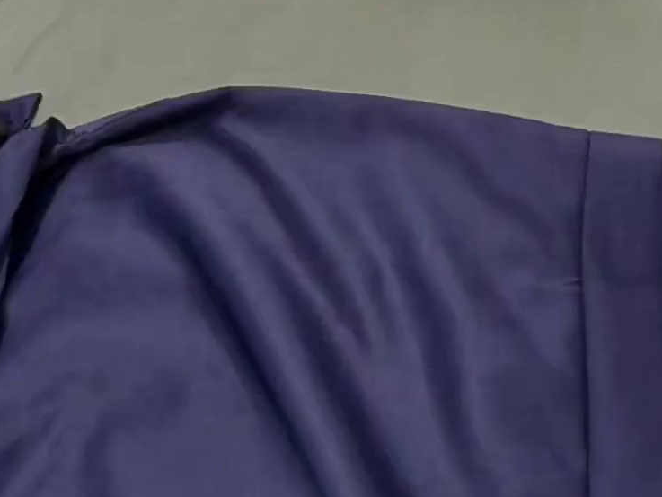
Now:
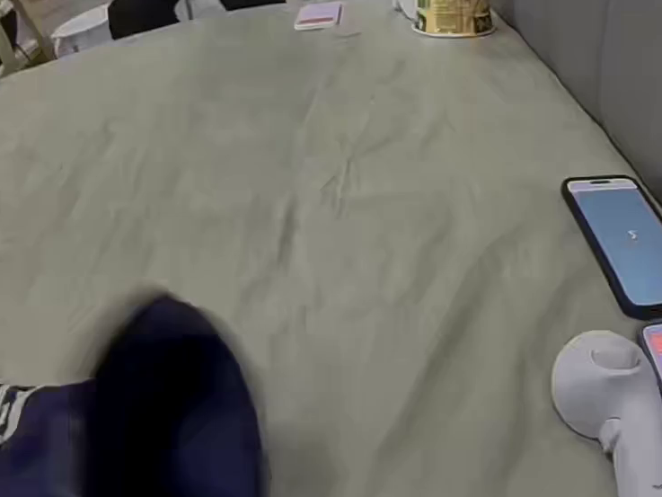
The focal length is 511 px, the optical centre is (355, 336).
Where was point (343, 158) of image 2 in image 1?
[637, 127]
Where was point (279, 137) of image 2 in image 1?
[546, 62]
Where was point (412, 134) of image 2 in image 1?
out of view
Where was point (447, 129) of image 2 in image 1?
out of view
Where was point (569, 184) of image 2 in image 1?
out of view
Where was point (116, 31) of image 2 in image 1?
out of view
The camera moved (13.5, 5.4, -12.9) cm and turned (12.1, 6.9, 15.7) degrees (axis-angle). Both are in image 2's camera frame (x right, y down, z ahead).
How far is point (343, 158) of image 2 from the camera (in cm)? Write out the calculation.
Same point in image 1: (637, 127)
Lens distortion: too large to triangulate
Depth by eye ≈ 49.1 cm
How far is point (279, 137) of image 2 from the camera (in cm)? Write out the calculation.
Same point in image 1: (546, 62)
Lens distortion: too large to triangulate
Depth by eye ≈ 53.2 cm
